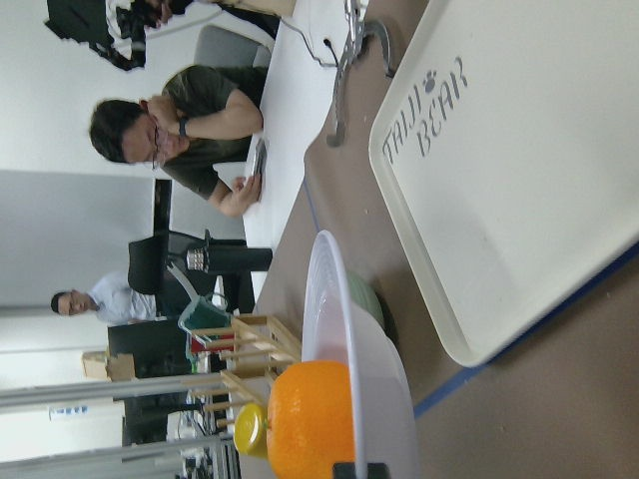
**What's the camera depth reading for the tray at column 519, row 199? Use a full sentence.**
The tray at column 519, row 199 lies at roughly 0.315 m from the camera.

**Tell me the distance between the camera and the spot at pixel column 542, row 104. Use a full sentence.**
Measured from the camera, the spot at pixel column 542, row 104 is 0.297 m away.

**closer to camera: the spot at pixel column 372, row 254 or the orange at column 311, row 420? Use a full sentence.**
The spot at pixel column 372, row 254 and the orange at column 311, row 420 differ in depth, and the closer of them is the orange at column 311, row 420.

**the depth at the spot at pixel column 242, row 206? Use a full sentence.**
In this image, the depth of the spot at pixel column 242, row 206 is roughly 1.493 m.

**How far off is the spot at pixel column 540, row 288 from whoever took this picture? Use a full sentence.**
The camera is separated from the spot at pixel column 540, row 288 by 0.298 m.

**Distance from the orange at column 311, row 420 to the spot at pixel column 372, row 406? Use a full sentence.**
Between the spot at pixel column 372, row 406 and the orange at column 311, row 420, the distance is 0.066 m.

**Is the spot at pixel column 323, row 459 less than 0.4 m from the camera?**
yes

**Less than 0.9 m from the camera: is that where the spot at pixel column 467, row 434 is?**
yes

